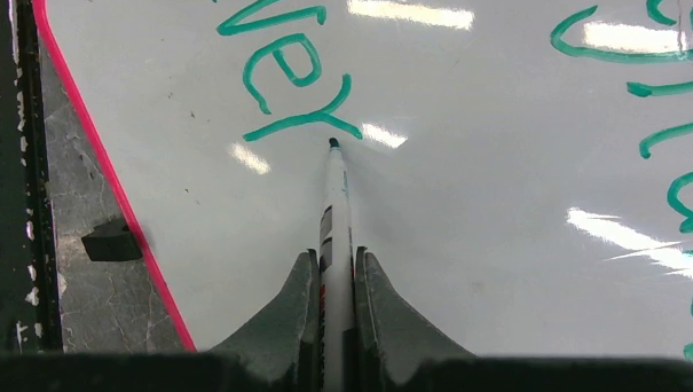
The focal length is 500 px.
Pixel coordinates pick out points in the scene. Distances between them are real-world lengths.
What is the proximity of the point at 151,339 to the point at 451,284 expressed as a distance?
0.17 metres

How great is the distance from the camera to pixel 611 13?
0.482 ft

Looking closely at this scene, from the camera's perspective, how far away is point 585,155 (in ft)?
0.53

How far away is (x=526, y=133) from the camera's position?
165 millimetres

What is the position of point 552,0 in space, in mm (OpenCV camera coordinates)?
(63, -59, 150)

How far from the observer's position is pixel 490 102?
16.6cm

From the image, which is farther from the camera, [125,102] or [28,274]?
[28,274]

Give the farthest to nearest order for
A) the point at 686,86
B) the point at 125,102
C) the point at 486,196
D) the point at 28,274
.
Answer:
the point at 28,274
the point at 125,102
the point at 486,196
the point at 686,86

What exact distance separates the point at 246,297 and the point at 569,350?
0.449 ft

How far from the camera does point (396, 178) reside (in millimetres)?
184

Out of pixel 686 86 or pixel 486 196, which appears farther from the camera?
pixel 486 196

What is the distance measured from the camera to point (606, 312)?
0.583 feet

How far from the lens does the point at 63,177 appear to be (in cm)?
24.0

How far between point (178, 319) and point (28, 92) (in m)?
0.13

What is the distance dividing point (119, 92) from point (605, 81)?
0.604 ft

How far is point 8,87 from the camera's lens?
8.97 inches

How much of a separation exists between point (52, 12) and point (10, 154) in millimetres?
72

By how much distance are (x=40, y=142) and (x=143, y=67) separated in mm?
77

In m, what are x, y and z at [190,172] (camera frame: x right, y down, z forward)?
(-0.066, -0.010, 0.212)

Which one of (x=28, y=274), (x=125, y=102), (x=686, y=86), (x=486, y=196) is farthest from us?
(x=28, y=274)

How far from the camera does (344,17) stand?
17.1cm

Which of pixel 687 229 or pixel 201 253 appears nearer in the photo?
pixel 687 229

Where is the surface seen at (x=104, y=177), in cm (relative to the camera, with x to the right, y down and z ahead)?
(-12.0, -0.9, 24.6)
